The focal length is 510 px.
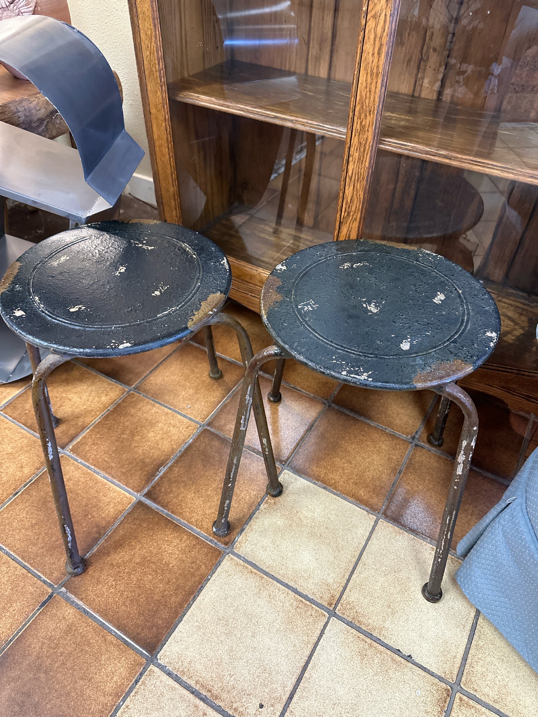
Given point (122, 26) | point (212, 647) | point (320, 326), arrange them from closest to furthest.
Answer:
point (320, 326) → point (212, 647) → point (122, 26)

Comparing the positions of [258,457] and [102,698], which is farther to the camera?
[258,457]

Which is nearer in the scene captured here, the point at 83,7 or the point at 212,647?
the point at 212,647

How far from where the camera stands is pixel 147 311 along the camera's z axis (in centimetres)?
92

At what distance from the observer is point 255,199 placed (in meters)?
1.54

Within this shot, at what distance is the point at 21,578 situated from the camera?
1140mm

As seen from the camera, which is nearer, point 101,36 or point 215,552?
point 215,552

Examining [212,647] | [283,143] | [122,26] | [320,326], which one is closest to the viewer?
[320,326]

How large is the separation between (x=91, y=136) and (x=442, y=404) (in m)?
1.06

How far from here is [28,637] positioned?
105 cm

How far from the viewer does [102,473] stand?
135cm

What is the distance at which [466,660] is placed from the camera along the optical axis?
1.04 metres

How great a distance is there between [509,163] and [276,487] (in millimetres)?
914

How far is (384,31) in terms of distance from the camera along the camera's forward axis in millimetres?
1001

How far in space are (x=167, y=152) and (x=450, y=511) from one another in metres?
1.17

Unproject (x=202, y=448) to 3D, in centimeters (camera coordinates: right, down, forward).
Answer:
(-18, 25, 142)

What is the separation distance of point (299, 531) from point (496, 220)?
0.88 meters

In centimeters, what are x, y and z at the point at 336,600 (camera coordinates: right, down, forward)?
(15, 53, 112)

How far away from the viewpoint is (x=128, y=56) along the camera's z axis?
1.91 metres

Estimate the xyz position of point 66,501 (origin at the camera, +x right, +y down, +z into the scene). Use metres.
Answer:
(-0.42, 0.30, 1.06)

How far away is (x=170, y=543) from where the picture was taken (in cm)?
121

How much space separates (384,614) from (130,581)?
1.83 feet

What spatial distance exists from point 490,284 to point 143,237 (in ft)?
2.73
